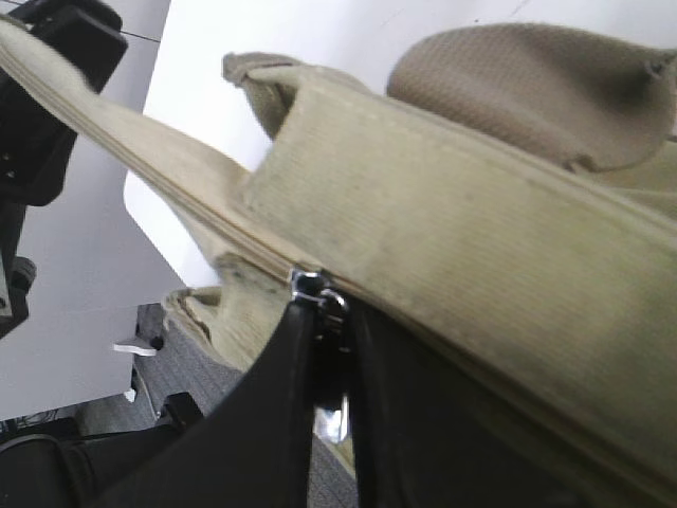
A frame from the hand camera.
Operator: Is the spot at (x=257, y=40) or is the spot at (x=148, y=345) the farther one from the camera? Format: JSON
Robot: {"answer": "spot at (x=148, y=345)"}
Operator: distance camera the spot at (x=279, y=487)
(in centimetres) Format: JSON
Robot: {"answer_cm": 5.8}
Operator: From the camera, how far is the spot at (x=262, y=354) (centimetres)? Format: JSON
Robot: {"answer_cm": 9.5}
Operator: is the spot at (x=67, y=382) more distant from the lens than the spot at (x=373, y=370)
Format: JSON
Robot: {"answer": true}
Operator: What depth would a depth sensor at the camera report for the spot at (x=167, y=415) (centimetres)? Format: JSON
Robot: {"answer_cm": 54.0}
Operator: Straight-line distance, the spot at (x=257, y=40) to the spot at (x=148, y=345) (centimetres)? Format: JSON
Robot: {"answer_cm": 206.1}
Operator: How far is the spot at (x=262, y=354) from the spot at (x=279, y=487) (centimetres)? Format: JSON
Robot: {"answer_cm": 3.9}
